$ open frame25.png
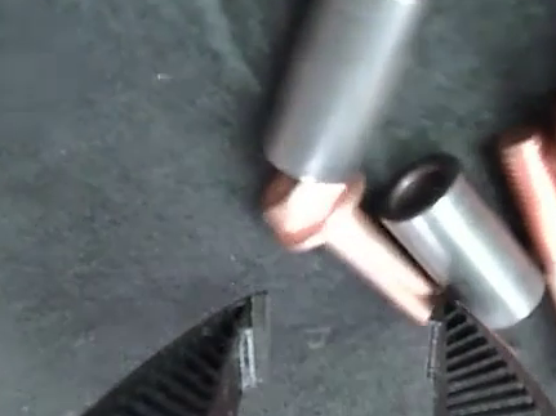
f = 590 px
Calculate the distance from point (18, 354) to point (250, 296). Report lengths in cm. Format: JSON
{"result_cm": 7.2}
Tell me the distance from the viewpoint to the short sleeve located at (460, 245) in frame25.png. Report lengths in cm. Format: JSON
{"result_cm": 11.3}
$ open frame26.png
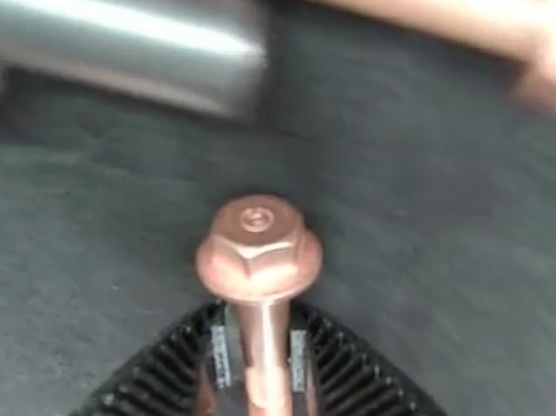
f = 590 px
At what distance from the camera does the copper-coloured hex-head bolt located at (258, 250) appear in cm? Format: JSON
{"result_cm": 9.4}
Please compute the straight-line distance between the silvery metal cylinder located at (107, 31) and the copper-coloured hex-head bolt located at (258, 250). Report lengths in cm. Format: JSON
{"result_cm": 3.9}
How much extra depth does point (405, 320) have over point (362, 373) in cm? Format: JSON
{"result_cm": 2.3}
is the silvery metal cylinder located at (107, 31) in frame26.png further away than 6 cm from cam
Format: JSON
{"result": true}
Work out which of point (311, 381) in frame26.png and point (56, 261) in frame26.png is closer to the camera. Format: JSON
{"result": "point (311, 381) in frame26.png"}
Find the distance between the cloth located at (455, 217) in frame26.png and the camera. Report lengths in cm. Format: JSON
{"result_cm": 10.2}
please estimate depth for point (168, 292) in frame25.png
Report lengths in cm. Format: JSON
{"result_cm": 13.3}
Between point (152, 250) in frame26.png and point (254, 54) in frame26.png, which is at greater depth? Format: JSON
{"result": "point (152, 250) in frame26.png"}
